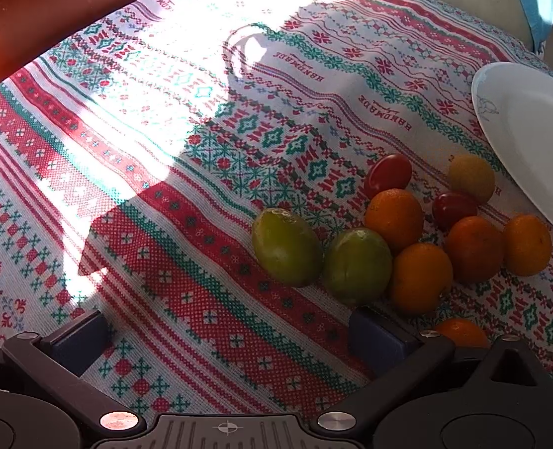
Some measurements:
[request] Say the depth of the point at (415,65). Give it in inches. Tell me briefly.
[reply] Measured from the camera, the point at (415,65) is 10.5 in away.
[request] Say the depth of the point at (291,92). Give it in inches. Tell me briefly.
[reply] Measured from the camera, the point at (291,92) is 8.9 in away.
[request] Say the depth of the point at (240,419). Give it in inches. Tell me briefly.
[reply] Measured from the camera, the point at (240,419) is 2.5 in away.
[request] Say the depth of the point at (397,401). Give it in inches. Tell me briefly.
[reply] Measured from the camera, the point at (397,401) is 2.8 in away.
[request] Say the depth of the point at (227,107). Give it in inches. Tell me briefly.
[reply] Measured from the camera, the point at (227,107) is 8.5 in away.
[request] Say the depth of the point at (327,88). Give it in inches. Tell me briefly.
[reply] Measured from the camera, the point at (327,88) is 9.1 in away.
